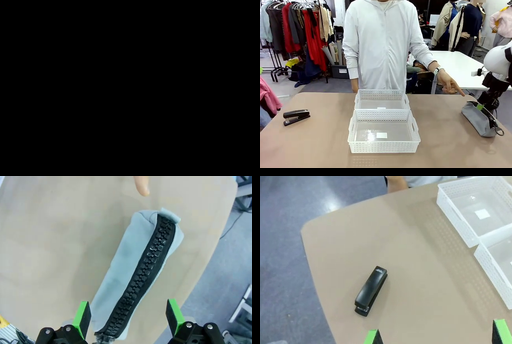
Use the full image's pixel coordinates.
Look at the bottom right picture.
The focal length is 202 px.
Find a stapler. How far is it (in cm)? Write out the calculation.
Pixel: (371, 290)
Edge pixels: (358, 313), (381, 268)
Size in the image = √((381 - 358)² + (313 - 268)²) = 51 px
Physical size ≈ 12.0 cm
Depth = focal length · physical size / size in the image = 202 · 12.0 / 51 = 47.5 cm
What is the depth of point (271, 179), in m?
1.75
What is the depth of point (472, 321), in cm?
49.7
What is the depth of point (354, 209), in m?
0.58
